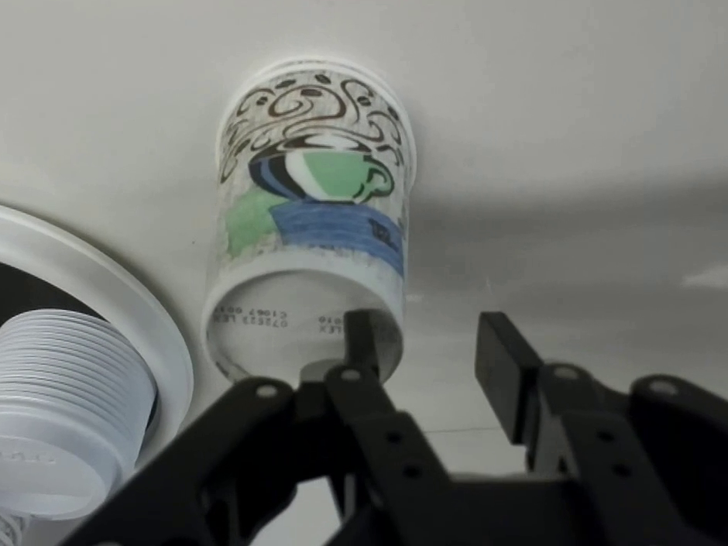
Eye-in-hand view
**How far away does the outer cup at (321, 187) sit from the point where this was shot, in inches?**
Maybe 6.9 inches.

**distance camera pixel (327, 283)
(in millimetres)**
157 millimetres from the camera.

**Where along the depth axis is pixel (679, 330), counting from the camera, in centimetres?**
The camera is 35.2 centimetres from pixel (679, 330).

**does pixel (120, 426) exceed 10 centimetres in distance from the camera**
Yes

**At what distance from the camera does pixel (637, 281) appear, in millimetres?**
326 millimetres.

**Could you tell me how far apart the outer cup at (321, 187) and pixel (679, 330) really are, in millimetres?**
They're about 273 millimetres apart.

